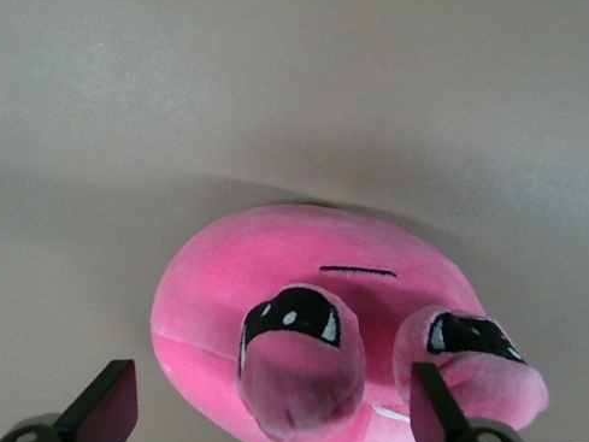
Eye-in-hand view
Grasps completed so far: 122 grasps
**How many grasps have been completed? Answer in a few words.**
122 grasps

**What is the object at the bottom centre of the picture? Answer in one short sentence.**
It is a pink plush toy with big bulging eyes.

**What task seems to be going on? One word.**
Grasping

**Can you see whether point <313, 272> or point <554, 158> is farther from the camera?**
Comparing how far point <313, 272> and point <554, 158> are from the camera, the farther is point <554, 158>.

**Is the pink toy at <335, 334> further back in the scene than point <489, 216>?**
Nope.

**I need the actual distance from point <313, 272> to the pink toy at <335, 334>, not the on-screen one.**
Measured point to point, point <313, 272> and the pink toy at <335, 334> are 51 mm apart.

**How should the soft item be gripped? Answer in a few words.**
Gently, around its soft body

